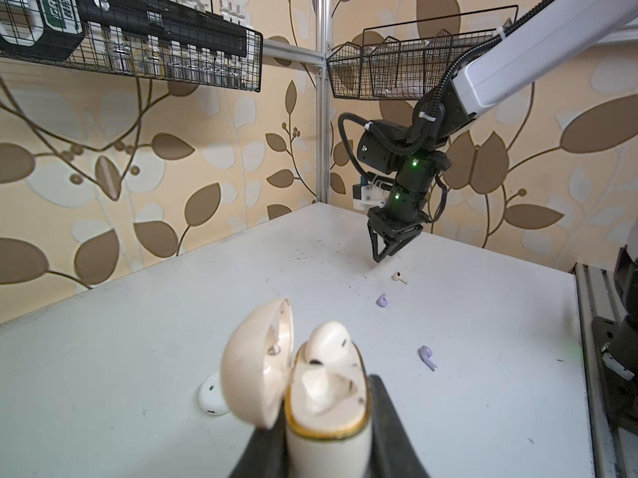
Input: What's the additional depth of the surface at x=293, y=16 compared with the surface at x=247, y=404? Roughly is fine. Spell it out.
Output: sixty-six centimetres
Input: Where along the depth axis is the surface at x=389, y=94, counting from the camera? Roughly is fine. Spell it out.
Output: sixty-three centimetres
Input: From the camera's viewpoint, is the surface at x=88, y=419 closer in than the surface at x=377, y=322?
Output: yes
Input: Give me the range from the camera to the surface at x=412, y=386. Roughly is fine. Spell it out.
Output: thirty-two centimetres
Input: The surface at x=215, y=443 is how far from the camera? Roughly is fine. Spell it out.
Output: twenty-seven centimetres
